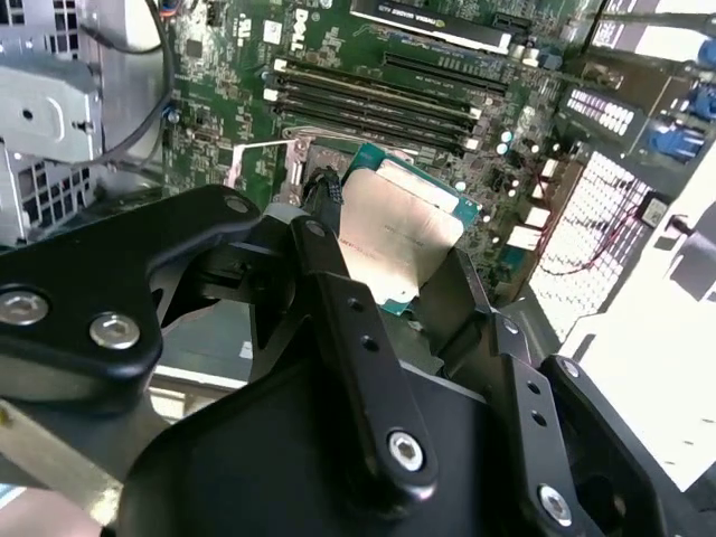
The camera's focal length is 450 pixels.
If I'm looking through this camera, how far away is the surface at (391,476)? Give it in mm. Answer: About 58mm from the camera.
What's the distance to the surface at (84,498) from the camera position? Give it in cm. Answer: 6.2cm or so.
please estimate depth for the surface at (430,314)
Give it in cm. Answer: 15.4cm, roughly.
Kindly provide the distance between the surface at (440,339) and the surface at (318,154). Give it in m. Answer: roughly 0.238m
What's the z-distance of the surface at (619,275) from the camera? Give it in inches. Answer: 9.0in.
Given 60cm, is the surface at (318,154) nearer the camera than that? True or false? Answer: True
